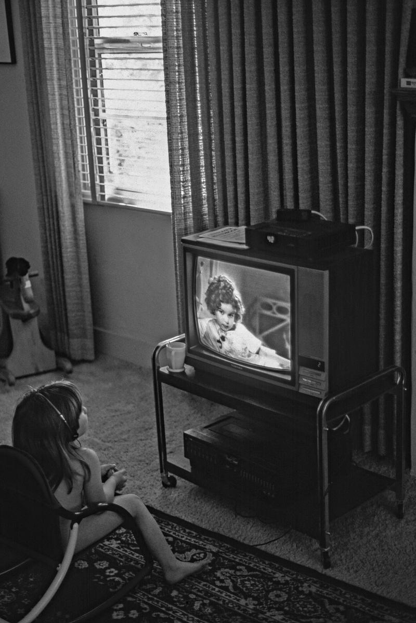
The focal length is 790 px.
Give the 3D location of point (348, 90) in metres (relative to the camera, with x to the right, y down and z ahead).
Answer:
(0.50, -0.78, 2.80)

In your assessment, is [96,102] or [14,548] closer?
[14,548]

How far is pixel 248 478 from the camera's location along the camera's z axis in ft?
8.82

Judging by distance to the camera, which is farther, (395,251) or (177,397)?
(177,397)

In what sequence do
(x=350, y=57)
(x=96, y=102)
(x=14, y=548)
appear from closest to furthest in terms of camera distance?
(x=14, y=548) → (x=350, y=57) → (x=96, y=102)

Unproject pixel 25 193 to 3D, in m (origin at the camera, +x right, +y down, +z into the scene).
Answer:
(-1.05, -0.68, 4.56)

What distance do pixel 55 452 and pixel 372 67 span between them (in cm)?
165

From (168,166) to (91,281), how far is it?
95 cm

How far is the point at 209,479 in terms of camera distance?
2877 millimetres

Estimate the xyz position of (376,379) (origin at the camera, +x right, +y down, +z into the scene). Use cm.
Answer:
(55, 23, 262)

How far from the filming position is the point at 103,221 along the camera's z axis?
4191 mm

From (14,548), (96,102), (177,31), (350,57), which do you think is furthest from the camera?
(96,102)

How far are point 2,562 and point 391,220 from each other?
1779 millimetres

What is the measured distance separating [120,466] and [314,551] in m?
0.93

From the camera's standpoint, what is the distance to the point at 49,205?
4234 millimetres

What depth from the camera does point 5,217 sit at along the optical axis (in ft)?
15.6

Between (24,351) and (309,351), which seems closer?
(309,351)

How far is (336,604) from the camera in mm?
2330

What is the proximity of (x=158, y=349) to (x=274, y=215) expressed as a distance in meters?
0.75

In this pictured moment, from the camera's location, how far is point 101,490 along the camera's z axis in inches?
93.1

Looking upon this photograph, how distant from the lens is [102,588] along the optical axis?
97.3 inches

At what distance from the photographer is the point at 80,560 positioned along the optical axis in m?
2.63

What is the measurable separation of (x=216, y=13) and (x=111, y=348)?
1.94 meters
